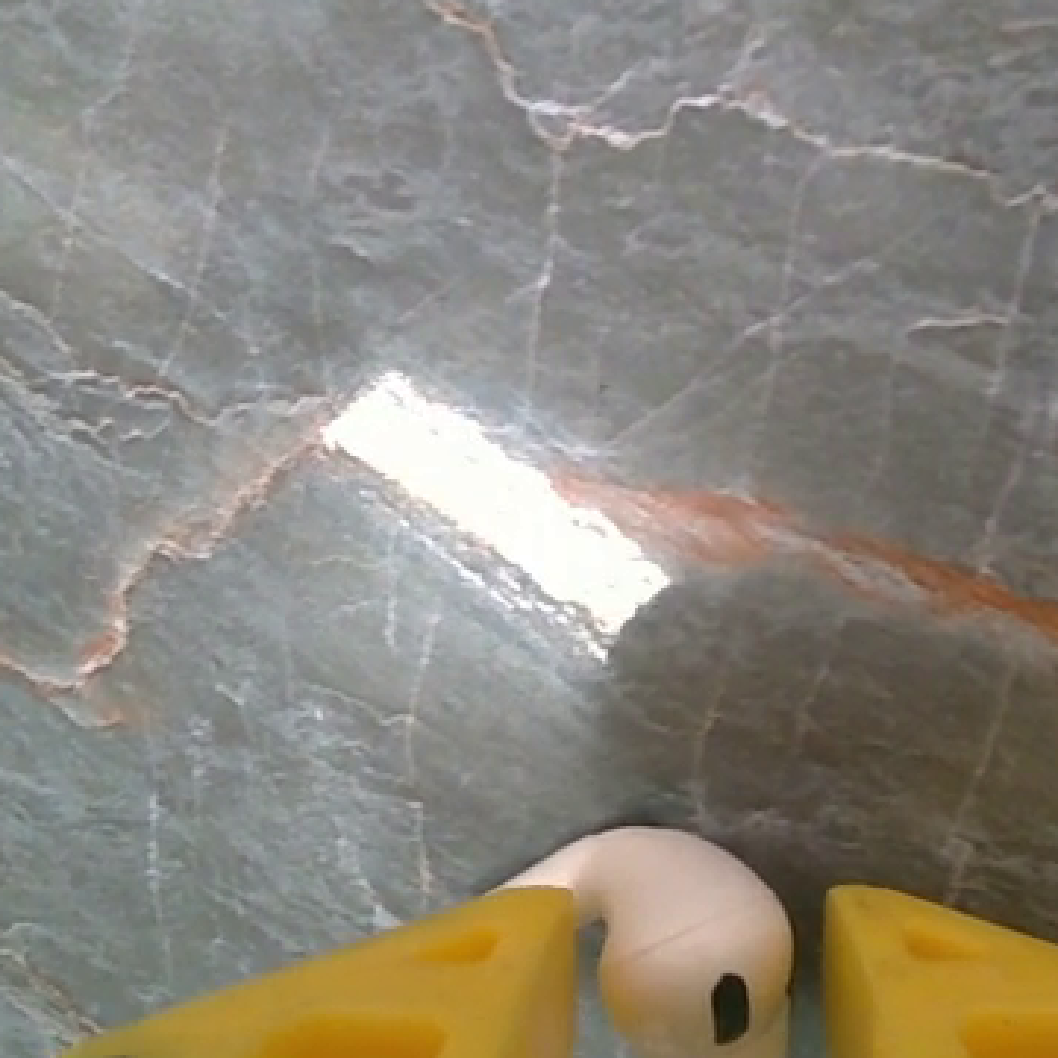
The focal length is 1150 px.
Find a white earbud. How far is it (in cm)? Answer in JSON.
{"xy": [692, 965], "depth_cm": 8.5}
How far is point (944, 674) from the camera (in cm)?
8.6
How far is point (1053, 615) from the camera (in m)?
0.08
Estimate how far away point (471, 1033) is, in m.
0.07
